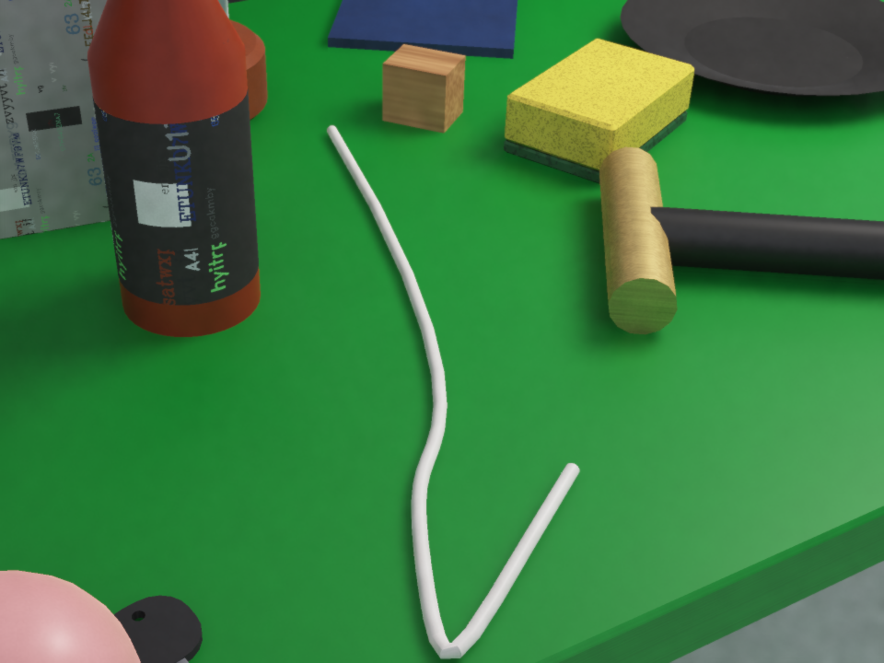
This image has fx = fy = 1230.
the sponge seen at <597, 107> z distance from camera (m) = 0.586
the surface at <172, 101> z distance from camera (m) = 0.421
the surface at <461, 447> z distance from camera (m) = 0.431
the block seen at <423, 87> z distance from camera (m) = 0.617
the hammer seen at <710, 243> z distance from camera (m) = 0.514
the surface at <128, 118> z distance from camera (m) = 0.426
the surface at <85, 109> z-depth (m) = 0.513
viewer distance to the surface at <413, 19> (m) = 0.734
